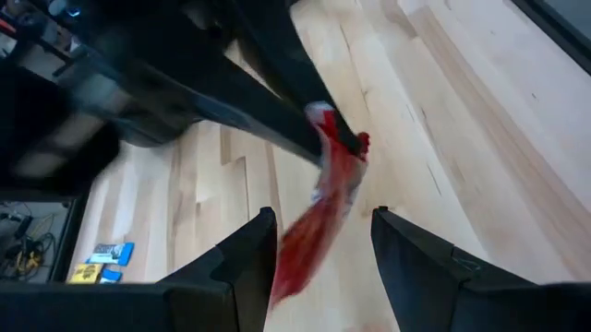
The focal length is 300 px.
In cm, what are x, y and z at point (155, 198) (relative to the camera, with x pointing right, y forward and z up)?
(-22.4, 46.8, -4.7)

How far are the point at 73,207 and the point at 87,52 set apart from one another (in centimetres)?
57.6

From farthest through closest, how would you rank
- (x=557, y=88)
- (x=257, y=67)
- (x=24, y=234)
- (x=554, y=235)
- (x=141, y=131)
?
(x=24, y=234) → (x=141, y=131) → (x=557, y=88) → (x=554, y=235) → (x=257, y=67)

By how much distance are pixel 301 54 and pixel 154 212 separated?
0.426 metres

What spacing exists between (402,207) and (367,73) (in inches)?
7.29

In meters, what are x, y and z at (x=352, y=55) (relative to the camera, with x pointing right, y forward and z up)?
(0.074, 0.407, 0.154)

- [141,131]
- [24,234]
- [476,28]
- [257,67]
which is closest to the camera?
[257,67]

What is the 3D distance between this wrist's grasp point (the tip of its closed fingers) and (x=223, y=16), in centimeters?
8.9

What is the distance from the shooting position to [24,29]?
326.6 centimetres

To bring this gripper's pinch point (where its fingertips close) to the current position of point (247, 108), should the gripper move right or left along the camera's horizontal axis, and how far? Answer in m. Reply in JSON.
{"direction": "left", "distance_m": 0.028}

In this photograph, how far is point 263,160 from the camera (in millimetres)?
397

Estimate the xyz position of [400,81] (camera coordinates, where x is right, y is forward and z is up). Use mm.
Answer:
(121, 352, 103)

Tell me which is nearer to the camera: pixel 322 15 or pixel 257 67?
pixel 257 67

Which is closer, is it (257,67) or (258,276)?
(258,276)

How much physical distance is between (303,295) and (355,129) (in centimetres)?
19.1

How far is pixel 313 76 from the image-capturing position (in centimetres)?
10.6

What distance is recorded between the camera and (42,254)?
214.6 cm

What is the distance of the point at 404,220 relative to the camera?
0.302 feet

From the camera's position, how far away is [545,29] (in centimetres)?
29.8

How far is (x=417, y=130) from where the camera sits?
0.314 metres

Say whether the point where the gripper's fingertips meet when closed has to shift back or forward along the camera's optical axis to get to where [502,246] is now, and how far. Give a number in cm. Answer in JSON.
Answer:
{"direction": "forward", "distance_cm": 12.6}

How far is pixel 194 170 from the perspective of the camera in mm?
453

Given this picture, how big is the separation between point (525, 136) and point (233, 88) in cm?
27.7

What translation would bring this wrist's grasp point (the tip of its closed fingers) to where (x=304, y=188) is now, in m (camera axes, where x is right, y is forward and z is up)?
(-0.003, 0.238, -0.004)

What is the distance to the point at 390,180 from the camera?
30.4 cm

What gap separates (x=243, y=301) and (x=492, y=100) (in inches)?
12.57

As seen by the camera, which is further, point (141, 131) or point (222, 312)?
point (141, 131)
